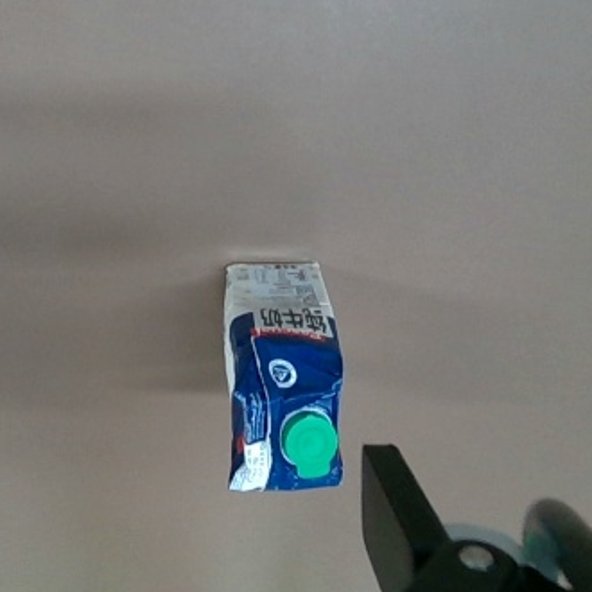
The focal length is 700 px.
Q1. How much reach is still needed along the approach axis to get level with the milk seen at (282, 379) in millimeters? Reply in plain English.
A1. It's 228 millimetres.

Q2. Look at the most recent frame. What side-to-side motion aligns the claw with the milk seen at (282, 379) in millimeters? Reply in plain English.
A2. It's 58 millimetres to the right.

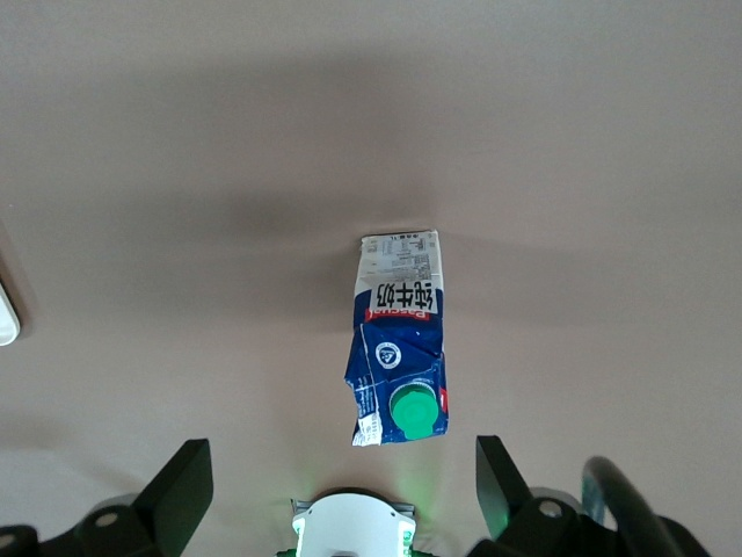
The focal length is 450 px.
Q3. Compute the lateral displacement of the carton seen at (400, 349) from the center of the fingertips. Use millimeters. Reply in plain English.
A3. Roughly 30 millimetres to the right.

